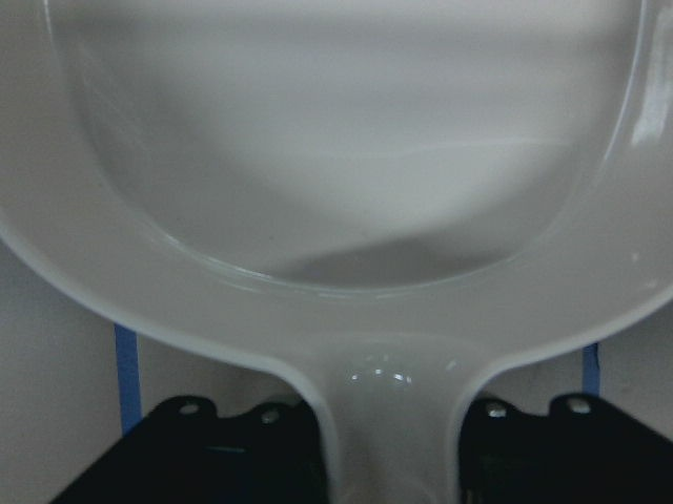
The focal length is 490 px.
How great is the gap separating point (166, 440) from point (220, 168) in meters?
0.110

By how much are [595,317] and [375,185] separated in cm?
8.7

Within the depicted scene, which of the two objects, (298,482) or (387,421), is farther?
(387,421)

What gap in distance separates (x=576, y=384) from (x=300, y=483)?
0.215 metres

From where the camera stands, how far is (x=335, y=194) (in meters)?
0.186

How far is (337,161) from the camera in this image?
0.185m

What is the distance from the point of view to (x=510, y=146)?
0.617 ft

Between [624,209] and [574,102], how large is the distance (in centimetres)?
4.5

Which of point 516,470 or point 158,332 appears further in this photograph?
point 158,332

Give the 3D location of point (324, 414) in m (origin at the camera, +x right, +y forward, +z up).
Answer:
(-0.005, 0.114, -0.038)

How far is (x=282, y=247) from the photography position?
0.184 metres

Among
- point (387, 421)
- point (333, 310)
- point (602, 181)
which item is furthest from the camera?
point (602, 181)

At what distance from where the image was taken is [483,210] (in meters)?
0.188

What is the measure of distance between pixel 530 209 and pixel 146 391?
0.191m

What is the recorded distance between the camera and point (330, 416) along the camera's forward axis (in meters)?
0.115

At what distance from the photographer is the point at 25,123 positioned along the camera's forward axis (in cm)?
15.5

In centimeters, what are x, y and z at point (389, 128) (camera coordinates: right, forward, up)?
(1.7, 18.4, 4.6)

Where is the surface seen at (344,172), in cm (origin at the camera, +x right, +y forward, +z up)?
(0.0, 18.5, 2.9)

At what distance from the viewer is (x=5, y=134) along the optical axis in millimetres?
148

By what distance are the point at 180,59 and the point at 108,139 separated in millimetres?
38

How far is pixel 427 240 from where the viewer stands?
0.613 ft

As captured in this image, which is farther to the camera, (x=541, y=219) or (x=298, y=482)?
(x=541, y=219)

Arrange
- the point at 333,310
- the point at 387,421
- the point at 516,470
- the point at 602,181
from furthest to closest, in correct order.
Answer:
the point at 602,181 → the point at 333,310 → the point at 387,421 → the point at 516,470
